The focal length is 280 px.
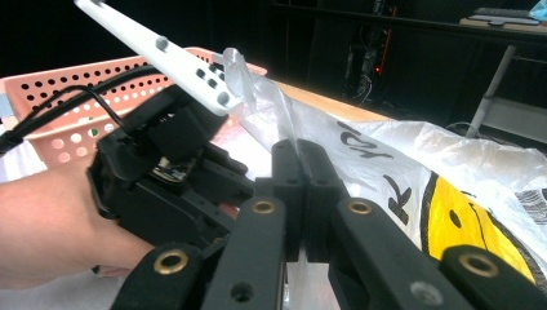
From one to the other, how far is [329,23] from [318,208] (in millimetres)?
1691

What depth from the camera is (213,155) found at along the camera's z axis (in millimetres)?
200

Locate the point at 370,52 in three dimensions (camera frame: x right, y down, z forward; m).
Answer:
(0.648, -0.679, 1.853)

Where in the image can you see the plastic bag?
(400, 162)

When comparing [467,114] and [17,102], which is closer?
[17,102]

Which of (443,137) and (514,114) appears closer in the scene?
(443,137)

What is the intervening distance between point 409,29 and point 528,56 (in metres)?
0.697

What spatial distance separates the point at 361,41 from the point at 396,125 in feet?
5.419

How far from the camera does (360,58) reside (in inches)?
72.58

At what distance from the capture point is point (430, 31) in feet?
2.938

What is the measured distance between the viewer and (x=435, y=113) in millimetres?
1634

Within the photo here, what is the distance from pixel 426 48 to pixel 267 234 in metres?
1.886

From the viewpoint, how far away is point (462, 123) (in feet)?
4.845

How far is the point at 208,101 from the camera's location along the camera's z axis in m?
0.135

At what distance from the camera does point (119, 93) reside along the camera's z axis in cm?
46.3

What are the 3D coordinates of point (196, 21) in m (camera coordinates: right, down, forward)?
(-0.292, -0.511, 1.070)

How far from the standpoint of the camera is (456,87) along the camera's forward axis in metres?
1.501

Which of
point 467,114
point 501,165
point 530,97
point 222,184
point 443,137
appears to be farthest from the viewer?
point 467,114
